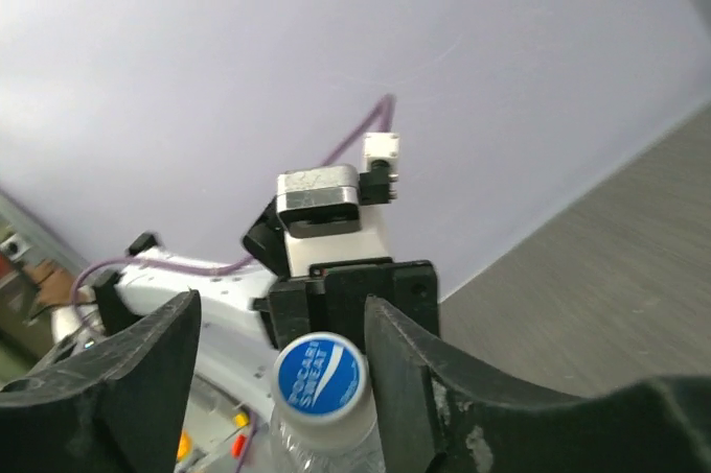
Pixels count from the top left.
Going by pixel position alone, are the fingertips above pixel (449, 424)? yes
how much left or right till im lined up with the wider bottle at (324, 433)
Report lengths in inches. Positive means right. +0.5
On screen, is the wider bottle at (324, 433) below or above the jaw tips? below
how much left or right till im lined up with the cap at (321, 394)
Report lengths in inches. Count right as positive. +0.5
